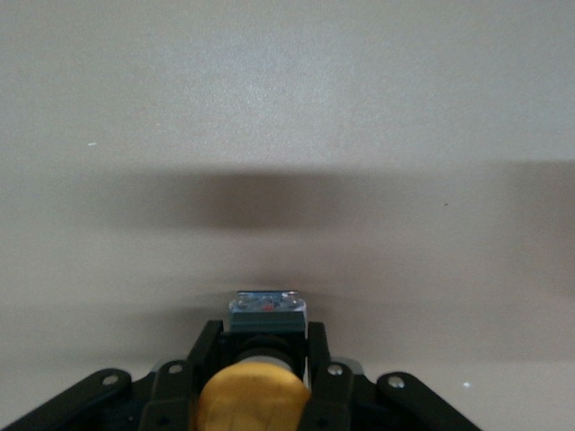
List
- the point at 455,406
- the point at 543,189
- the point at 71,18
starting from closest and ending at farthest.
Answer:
the point at 71,18
the point at 543,189
the point at 455,406

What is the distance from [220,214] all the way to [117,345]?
0.300 ft

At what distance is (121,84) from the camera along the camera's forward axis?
161 millimetres

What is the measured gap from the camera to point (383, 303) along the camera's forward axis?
0.186m

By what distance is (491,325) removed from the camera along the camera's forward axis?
190 mm

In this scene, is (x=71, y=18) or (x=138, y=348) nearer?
(x=71, y=18)

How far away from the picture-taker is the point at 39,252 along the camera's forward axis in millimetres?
174

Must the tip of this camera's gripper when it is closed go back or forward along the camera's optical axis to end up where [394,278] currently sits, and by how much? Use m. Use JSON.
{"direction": "forward", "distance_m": 0.020}

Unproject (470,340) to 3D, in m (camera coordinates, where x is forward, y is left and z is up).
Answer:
(0.191, -0.100, -0.069)

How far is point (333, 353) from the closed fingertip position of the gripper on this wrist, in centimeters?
4.6

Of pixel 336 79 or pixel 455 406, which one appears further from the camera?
pixel 455 406

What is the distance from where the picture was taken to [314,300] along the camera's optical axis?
0.184 meters

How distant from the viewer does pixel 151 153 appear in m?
0.167

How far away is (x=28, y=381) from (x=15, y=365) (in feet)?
0.036

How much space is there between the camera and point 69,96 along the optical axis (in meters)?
0.161

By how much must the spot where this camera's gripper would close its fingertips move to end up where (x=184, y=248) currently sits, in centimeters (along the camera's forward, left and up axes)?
(1.3, 4.3, 4.4)

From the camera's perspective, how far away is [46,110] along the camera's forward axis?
0.162 m

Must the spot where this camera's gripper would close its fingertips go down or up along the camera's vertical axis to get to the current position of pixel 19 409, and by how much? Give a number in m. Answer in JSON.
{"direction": "down", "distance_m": 0.046}

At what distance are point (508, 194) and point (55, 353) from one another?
252mm

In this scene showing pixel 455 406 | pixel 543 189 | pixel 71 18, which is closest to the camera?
pixel 71 18

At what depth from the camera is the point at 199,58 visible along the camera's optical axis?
0.527 ft

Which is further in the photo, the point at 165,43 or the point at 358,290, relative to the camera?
the point at 358,290

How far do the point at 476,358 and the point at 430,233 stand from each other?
7.9 centimetres

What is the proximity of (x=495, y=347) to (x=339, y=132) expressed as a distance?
0.148 meters

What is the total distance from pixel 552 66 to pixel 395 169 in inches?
3.53

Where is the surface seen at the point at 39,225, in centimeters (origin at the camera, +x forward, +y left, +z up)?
(17.2, 12.5, -0.4)

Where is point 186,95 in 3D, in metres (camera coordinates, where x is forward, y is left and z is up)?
(0.163, 0.049, 0.057)
